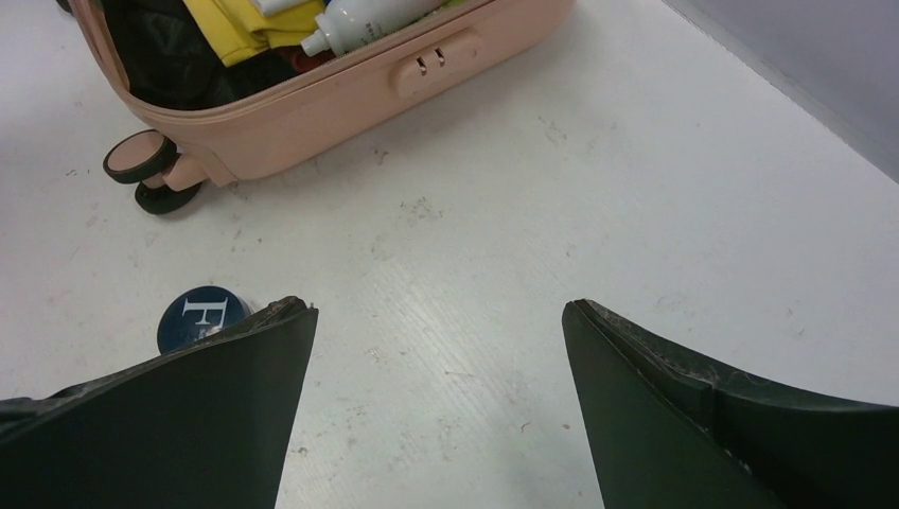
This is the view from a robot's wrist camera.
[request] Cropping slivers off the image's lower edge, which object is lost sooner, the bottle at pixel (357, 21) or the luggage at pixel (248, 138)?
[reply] the luggage
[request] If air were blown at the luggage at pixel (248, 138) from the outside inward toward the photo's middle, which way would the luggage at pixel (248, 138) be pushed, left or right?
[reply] right
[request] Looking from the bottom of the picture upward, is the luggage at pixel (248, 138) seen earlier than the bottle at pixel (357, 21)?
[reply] yes
